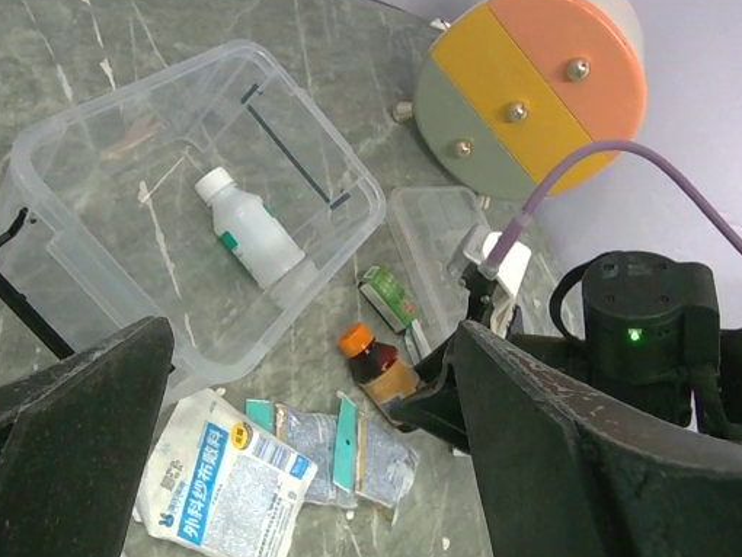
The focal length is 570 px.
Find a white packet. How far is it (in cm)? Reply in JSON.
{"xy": [223, 485], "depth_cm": 37.0}
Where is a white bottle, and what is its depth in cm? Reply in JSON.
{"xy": [249, 230], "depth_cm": 44.6}
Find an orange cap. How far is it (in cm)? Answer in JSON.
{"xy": [355, 339], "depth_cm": 49.5}
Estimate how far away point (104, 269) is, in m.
0.274
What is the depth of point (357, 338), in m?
0.496
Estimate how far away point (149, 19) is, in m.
0.524
